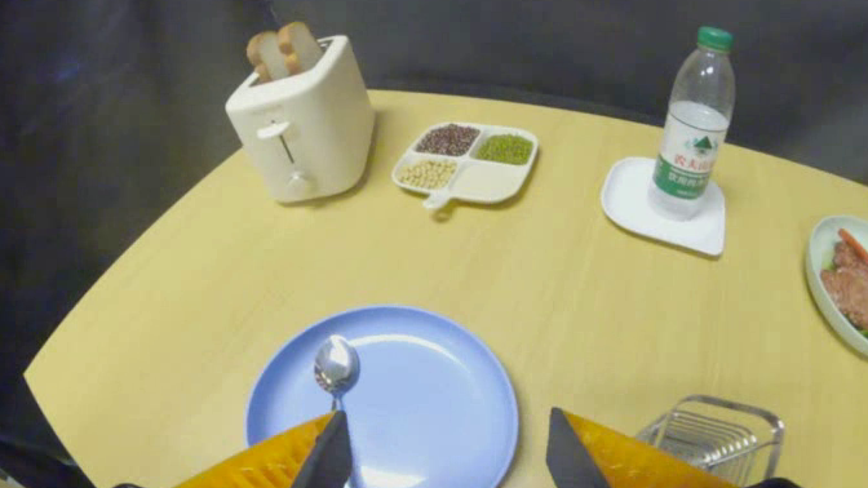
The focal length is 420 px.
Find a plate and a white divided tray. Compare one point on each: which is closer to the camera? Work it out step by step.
Plate: at (429, 402), depth ≈ 30.3 cm
White divided tray: at (486, 182), depth ≈ 47.3 cm
Depths: 30.3 < 47.3
Closer to the camera: plate
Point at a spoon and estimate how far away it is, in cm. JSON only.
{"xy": [337, 356], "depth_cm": 33.2}
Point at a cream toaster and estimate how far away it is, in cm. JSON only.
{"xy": [302, 114], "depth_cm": 40.7}
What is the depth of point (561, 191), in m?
0.465
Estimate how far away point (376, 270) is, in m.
0.414
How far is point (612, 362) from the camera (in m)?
0.315
